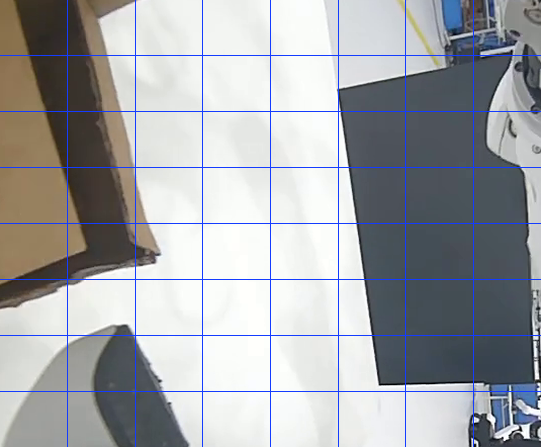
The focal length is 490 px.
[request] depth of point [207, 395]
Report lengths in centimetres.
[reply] Its depth is about 32.3 centimeters.
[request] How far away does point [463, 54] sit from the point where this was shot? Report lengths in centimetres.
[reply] Roughly 657.8 centimeters from the viewpoint.
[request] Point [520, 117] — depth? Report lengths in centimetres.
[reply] It's roughly 28.1 centimeters from the lens.
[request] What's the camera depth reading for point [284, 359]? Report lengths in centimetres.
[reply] I'd estimate 41.9 centimeters.
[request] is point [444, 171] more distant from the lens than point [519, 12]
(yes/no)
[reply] Yes.
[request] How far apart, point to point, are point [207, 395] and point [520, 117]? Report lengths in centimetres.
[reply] roughly 26.3 centimeters
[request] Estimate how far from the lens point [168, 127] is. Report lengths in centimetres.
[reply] About 34.5 centimeters.
